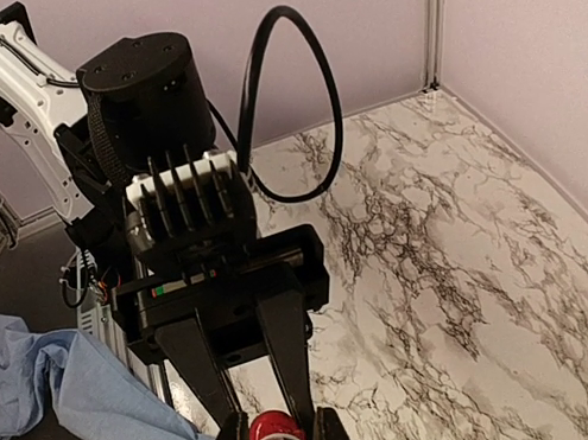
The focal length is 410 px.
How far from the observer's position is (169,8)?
625 millimetres

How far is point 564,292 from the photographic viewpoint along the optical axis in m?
0.505

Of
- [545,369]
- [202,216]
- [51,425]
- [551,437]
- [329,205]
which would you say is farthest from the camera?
[329,205]

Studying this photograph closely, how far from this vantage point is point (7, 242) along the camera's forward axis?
732mm

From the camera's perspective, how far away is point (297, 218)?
0.669 m

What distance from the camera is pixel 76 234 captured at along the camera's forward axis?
0.566 metres

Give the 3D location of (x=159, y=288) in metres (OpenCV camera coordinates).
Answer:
(-0.058, 0.030, 0.170)

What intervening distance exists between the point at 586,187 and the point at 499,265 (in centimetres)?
24.1

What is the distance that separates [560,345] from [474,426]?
0.550 feet

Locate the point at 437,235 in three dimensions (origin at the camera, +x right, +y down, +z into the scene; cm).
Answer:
(22.2, 2.4, 60.7)

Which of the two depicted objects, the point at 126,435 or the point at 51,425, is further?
the point at 51,425

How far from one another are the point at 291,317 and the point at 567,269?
1.824 feet

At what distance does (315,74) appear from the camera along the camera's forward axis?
0.812m

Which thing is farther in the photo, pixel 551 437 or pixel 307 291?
pixel 551 437

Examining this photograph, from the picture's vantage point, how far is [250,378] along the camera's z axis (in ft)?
1.627

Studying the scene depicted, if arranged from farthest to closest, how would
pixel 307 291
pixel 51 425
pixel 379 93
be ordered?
pixel 379 93, pixel 51 425, pixel 307 291

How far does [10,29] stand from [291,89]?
23.31 inches

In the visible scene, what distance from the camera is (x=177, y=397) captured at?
48.6 centimetres

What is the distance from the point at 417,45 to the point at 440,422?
0.794m

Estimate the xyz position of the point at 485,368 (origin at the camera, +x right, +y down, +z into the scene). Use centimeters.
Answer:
(24.4, 18.7, 46.0)

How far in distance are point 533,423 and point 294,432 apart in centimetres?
47.7

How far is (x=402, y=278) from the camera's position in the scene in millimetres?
568

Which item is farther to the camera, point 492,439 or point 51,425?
point 51,425
